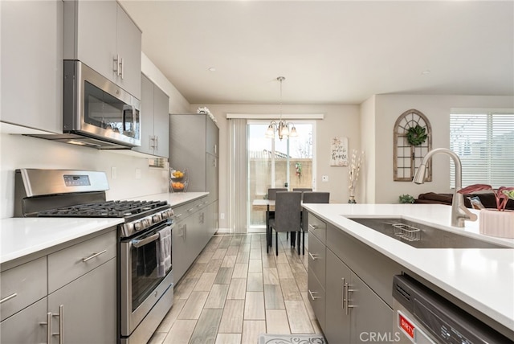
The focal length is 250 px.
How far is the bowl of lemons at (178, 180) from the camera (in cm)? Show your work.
Edges: (178, 170), (178, 192)
True size ≈ 33.8 cm
Size in pixels = 192 - 170 = 22 px
Distance = focal length · true size / size in pixels = 250 · 33.8 / 22 = 384.1 cm
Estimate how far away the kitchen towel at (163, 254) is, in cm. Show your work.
Edges: (164, 227), (163, 276)
True size ≈ 37.0 cm
Size in pixels = √((164 - 163)² + (276 - 227)²) = 49 px
Distance = focal length · true size / size in pixels = 250 · 37.0 / 49 = 188.8 cm
